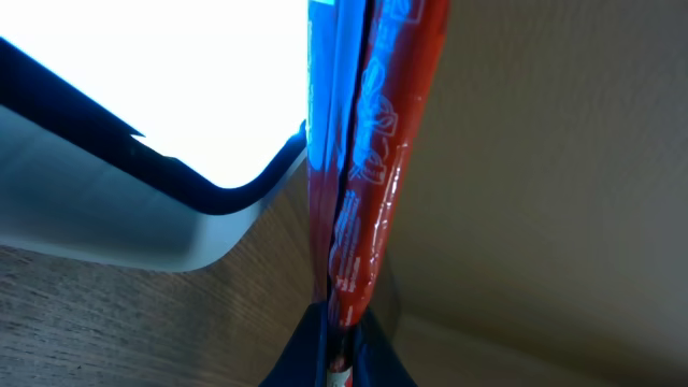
<question>How far does the spot at pixel (427, 52) lie from the point of view of this shot?
(A) 6 cm (B) 52 cm (C) 25 cm (D) 12 cm</question>
<answer>(A)</answer>
<question>How far does the spot at pixel (610, 98) lie from the point of view of this shot?
(A) 5 cm (B) 22 cm (C) 11 cm (D) 45 cm</question>
<answer>(B)</answer>
<question>How far does the spot at pixel (462, 153) lie from the point of view of this shot?
(A) 31 cm (B) 18 cm (C) 11 cm</question>
<answer>(A)</answer>
<question>How far does the spot at pixel (507, 225) lie from the point of view of this shot?
(A) 69 cm (B) 37 cm (C) 20 cm (D) 128 cm</question>
<answer>(B)</answer>
<question>How far does the spot at pixel (108, 212) lie from the point of view of this shot?
(A) 4 cm (B) 3 cm (C) 9 cm (D) 6 cm</question>
<answer>(D)</answer>
<question>How far does the spot at pixel (161, 178) lie from the point of view of this shot?
(A) 3 cm (B) 2 cm (C) 7 cm (D) 5 cm</question>
<answer>(C)</answer>
